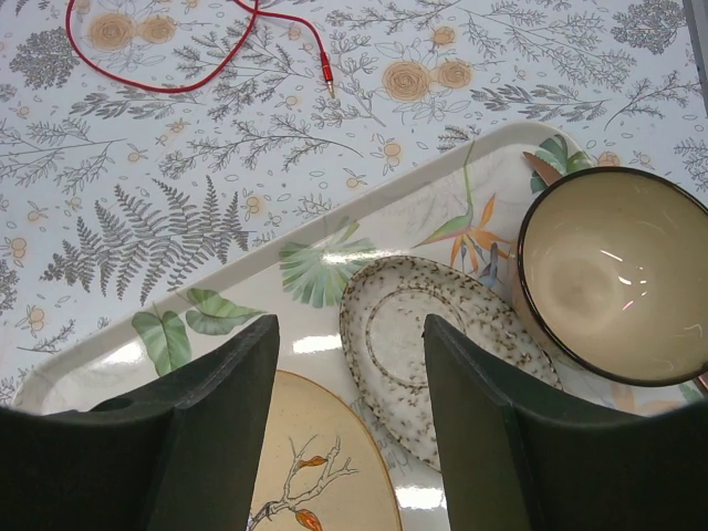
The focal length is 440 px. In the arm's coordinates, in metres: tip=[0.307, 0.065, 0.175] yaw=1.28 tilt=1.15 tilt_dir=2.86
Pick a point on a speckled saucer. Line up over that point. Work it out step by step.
Speckled saucer: pixel (392, 321)
Going straight down, the gripper lands at: (357, 358)
Offset right in the image ≈ 0.024 m
Offset up in the image ≈ 0.026 m
Image right, in the arm's axes = (cos(yaw), sin(yaw)) = (cos(1.28), sin(1.28)) = (0.287, 0.958)
Image up, in the arm's axes = (-sin(yaw), cos(yaw)) = (-0.958, 0.287)
Move = offset right × image right + offset up × image up = 0.024 × (0.287, 0.958) + 0.026 × (-0.958, 0.287) = (-0.018, 0.030) m
New position = tip + move = (0.307, 0.065) + (-0.018, 0.030) = (0.289, 0.095) m
Distance to move = √((-0.018)² + 0.030²) = 0.035 m
Lined up before the move (within 0.02 m)? 0.035 ≥ 0.02, so no
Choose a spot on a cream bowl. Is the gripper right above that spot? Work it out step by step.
Cream bowl: pixel (614, 271)
Going straight down, the gripper lands at: (357, 358)
Offset right in the image ≈ 0.175 m
Offset up in the image ≈ 0.058 m
Image right, in the arm's axes = (cos(yaw), sin(yaw)) = (cos(1.28), sin(1.28)) = (0.287, 0.958)
Image up, in the arm's axes = (-sin(yaw), cos(yaw)) = (-0.958, 0.287)
Move = offset right × image right + offset up × image up = 0.175 × (0.287, 0.958) + 0.058 × (-0.958, 0.287) = (-0.005, 0.184) m
New position = tip + move = (0.307, 0.065) + (-0.005, 0.184) = (0.302, 0.249) m
Distance to move = √((-0.005)² + 0.184²) = 0.184 m
Lined up (within 0.02 m)? 0.184 ≥ 0.02, so no
